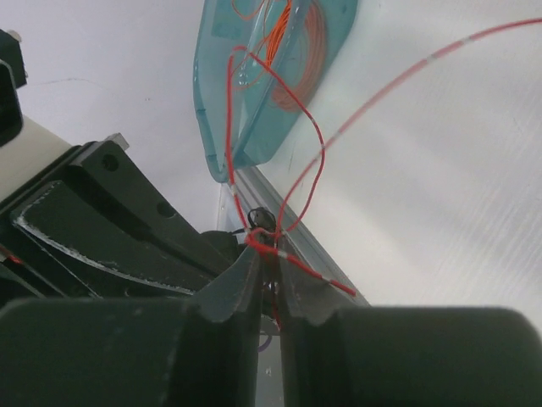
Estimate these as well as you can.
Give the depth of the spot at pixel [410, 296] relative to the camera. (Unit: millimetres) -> About 291 mm
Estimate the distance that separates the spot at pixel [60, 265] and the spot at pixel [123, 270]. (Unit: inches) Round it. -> About 1 in
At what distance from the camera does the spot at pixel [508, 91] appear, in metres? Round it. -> About 0.21 m
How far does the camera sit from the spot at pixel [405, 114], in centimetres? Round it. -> About 28 cm
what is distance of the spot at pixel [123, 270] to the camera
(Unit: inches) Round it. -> About 5 in
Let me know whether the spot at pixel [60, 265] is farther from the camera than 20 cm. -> No
